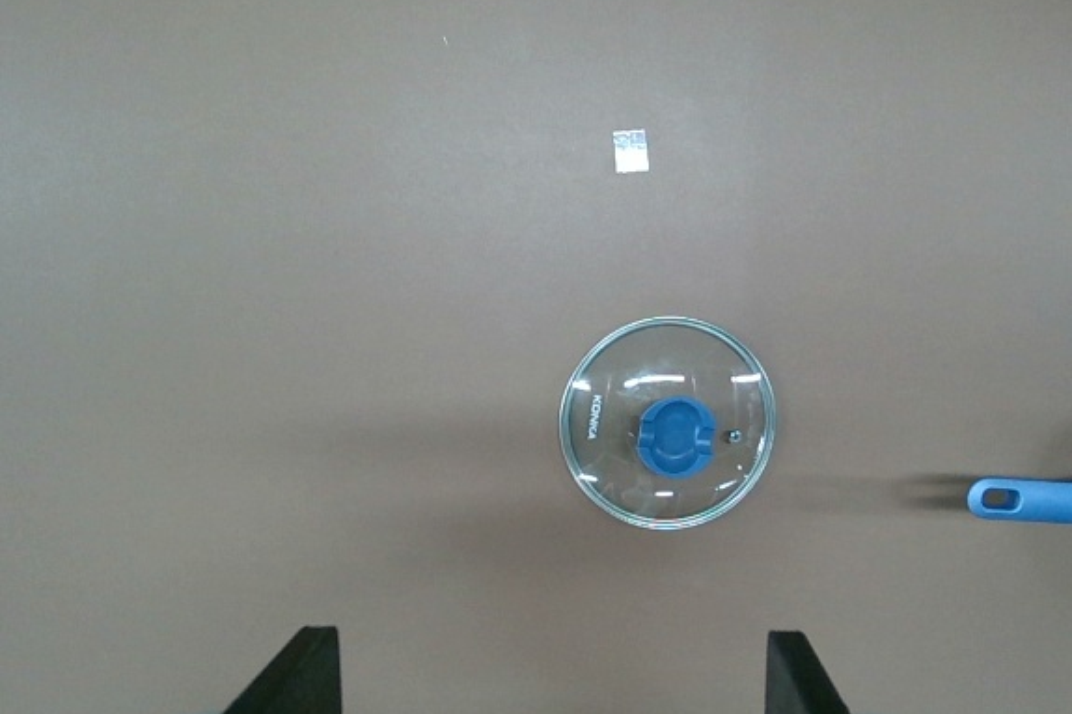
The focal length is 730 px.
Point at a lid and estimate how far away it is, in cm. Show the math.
Location: (666, 425)
Edges: (592, 499), (744, 347)
Size in the image = sqrt((744 - 592)^2 + (499 - 347)^2) = 215 px
Real size: about 17.1 cm
Depth = focal length * real size / size in the image = 730 * 17.1 / 215 = 58.1 cm
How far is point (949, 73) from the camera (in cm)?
54.8
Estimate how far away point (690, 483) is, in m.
0.585
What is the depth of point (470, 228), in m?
0.552
